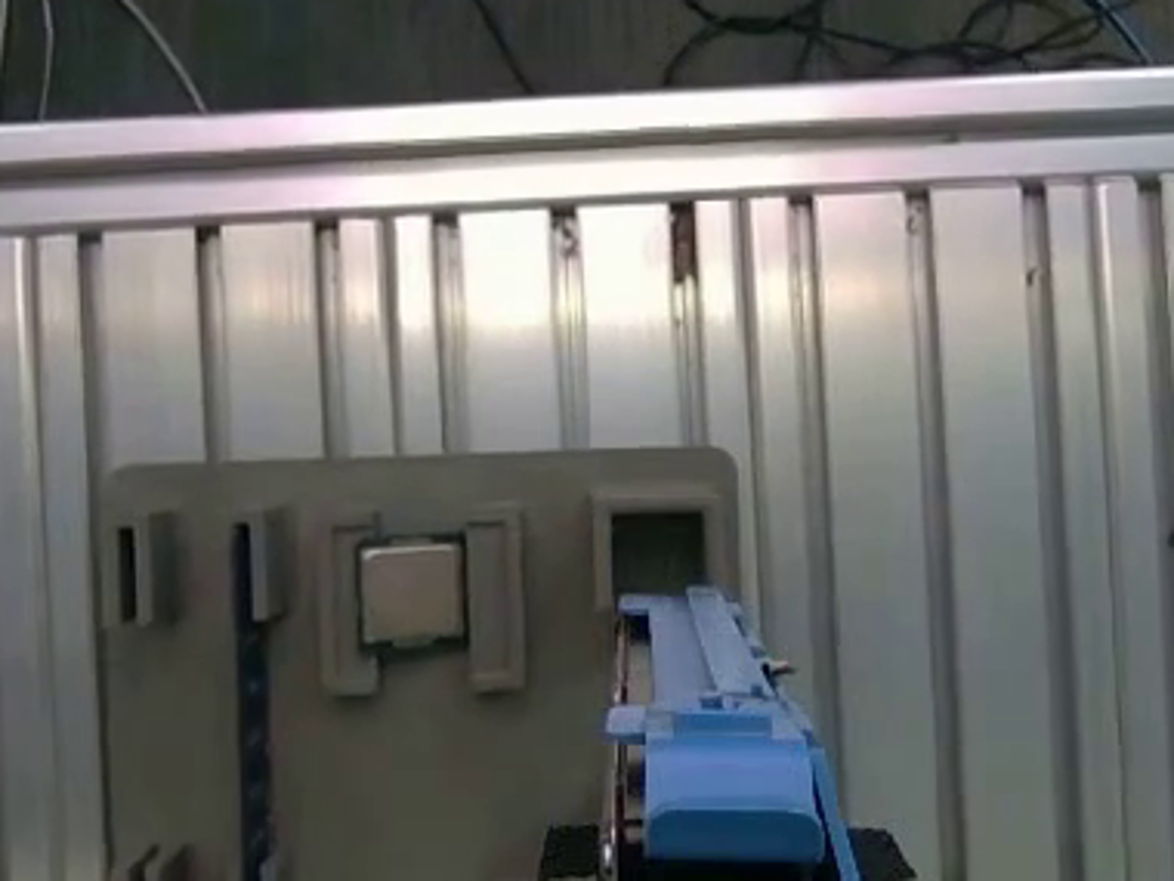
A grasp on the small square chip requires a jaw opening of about 3.3 cm.
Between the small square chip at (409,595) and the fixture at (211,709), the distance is 7.7 cm.
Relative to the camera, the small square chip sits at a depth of 39.3 cm.
